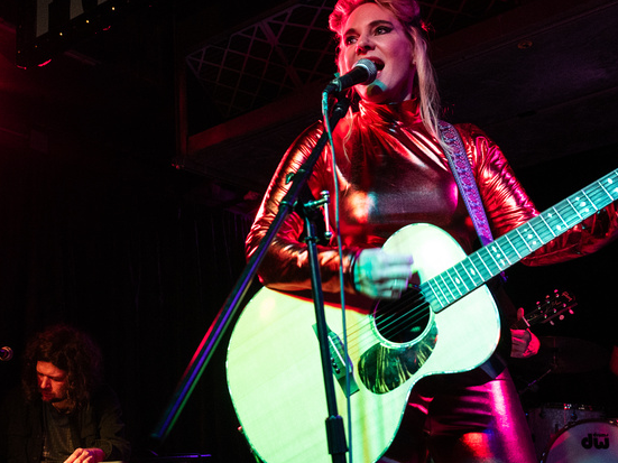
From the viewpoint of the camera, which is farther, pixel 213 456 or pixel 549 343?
pixel 213 456

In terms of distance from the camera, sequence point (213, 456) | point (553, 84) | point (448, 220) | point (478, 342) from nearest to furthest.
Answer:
point (478, 342), point (448, 220), point (553, 84), point (213, 456)

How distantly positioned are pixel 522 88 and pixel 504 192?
2300mm

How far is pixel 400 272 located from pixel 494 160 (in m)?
0.63

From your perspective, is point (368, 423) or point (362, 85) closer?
point (368, 423)

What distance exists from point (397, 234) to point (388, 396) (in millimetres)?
447

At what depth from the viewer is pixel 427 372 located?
173 cm

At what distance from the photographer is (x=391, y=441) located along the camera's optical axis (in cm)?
171

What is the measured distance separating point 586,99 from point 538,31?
1.20 m

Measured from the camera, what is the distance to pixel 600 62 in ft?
13.0

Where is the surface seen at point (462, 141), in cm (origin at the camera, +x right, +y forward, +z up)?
(48, 222, 28)

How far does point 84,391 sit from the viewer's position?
4.71 m

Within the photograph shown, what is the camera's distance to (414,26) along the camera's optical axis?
2403 mm

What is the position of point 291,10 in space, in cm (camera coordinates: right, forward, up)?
(-10, 403, 123)

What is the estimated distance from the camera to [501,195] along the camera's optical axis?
85.0 inches

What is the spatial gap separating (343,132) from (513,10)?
5.54 ft

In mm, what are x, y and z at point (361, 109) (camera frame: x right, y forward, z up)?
(174, 2342, 397)

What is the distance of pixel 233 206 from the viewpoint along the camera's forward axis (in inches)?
305

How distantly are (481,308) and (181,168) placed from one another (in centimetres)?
344

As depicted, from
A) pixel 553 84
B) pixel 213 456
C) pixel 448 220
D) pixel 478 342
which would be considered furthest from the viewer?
pixel 213 456

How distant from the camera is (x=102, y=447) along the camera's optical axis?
175 inches

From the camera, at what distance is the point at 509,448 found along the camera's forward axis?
5.59ft
